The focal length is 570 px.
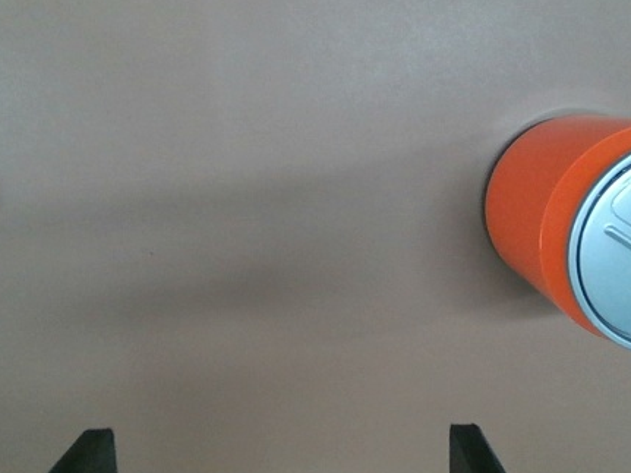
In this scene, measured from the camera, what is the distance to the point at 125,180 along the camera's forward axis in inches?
23.57

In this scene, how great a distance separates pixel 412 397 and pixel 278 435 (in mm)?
162

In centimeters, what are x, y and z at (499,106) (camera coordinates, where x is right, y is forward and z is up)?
(18.7, 56.9, 13.2)

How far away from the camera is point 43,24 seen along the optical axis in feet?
1.842

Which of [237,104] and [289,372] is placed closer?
[237,104]

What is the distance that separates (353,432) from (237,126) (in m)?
0.374

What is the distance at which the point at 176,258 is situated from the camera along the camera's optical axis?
0.618m

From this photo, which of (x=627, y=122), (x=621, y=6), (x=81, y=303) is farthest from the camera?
(x=81, y=303)

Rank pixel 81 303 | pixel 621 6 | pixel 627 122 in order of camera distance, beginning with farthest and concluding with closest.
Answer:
1. pixel 81 303
2. pixel 621 6
3. pixel 627 122

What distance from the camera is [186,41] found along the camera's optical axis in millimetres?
562

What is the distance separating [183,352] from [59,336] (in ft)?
0.468

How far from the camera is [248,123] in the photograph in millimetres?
580

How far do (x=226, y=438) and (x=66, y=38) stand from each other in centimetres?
47.2

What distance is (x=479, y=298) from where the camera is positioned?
0.621 meters

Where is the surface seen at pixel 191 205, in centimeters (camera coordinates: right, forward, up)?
(-13.2, 60.3, 3.3)

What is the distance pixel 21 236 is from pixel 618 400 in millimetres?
695

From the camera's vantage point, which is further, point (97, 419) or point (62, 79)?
point (97, 419)

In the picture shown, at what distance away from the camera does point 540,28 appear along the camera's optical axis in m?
0.550

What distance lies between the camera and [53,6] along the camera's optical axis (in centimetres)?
55.7

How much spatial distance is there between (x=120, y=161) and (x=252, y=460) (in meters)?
0.378

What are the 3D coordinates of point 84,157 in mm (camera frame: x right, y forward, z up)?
(-243, 594, 83)

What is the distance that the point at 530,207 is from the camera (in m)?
0.466

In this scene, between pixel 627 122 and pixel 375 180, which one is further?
pixel 375 180
